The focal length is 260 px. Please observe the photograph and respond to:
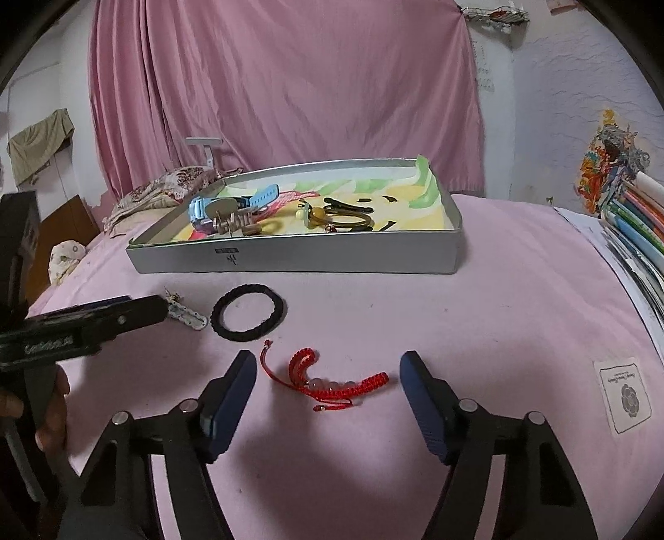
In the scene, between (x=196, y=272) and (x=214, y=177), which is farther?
(x=214, y=177)

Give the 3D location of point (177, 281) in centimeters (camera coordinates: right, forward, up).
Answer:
(-15.0, 22.4, 0.9)

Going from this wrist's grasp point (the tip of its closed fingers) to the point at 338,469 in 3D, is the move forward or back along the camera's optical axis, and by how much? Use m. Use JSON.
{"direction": "back", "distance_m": 0.038}

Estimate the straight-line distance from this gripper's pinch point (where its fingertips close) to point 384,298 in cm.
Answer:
6.2

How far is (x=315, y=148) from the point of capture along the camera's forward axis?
1.139m

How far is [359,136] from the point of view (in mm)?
1063

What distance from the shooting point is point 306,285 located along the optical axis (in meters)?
0.190

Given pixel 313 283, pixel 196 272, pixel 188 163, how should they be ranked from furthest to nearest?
pixel 188 163, pixel 196 272, pixel 313 283

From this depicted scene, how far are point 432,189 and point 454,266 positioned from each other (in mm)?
144

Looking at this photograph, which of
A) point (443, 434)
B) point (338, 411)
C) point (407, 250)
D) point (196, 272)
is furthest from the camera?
point (196, 272)

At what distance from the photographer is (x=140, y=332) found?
0.173 metres

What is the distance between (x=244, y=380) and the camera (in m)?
0.096

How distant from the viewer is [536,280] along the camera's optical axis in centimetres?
15.6

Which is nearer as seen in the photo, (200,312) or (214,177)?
(200,312)

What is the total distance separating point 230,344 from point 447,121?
1245 millimetres

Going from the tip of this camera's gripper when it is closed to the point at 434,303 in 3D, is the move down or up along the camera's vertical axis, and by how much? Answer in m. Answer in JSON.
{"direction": "up", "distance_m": 0.027}

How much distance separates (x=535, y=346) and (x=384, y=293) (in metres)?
0.111

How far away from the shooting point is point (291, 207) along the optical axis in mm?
312

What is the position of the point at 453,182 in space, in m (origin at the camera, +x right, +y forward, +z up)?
(0.624, 1.080, 0.532)

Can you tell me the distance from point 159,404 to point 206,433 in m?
0.095

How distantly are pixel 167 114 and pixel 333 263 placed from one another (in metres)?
1.551

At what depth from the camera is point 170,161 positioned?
3.845ft

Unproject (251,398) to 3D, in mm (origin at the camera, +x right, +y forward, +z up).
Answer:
(-41, 124, -58)

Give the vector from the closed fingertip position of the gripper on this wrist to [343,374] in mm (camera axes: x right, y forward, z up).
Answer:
(7, 0, -8)

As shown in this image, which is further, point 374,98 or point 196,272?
point 374,98

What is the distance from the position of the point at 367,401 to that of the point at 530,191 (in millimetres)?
1283

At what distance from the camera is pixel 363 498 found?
3.12 inches
